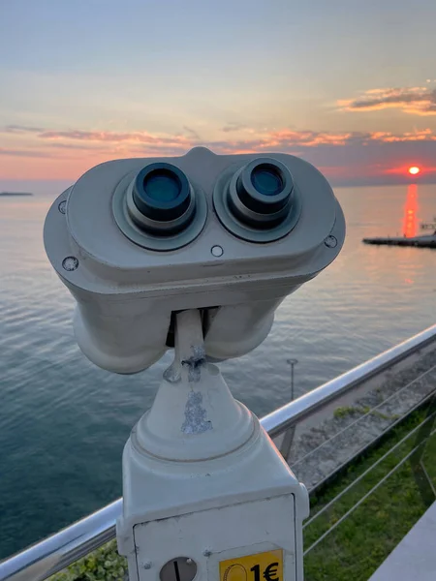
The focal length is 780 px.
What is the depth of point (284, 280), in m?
0.527
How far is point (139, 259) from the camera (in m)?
0.491
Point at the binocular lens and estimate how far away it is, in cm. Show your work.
Position in the image: (262, 194)
Endpoints: (250, 227), (274, 160)
Size in pixels = sqrt((274 - 250)^2 + (227 - 160)^2) = 71 px
Physical size ≈ 4.6 cm
Depth = focal length * physical size / size in pixels = 780 * 4.6 / 71 = 50.5 cm
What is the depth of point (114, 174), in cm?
50.9
